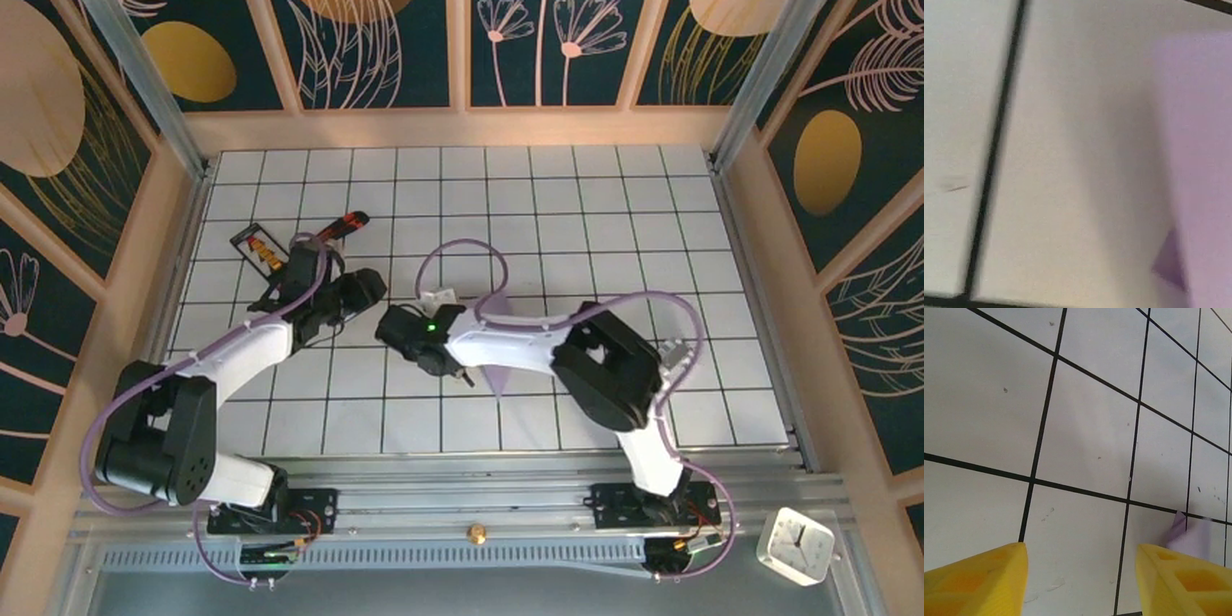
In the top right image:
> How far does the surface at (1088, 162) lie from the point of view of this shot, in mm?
approximately 127 millimeters
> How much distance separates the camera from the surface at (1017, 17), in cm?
approximately 13.1 centimeters
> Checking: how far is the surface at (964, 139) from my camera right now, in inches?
approximately 4.8 inches
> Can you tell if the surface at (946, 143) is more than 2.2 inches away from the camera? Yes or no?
yes
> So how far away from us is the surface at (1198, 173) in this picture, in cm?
approximately 12.8 centimeters
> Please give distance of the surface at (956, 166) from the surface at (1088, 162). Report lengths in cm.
approximately 3.5 centimeters
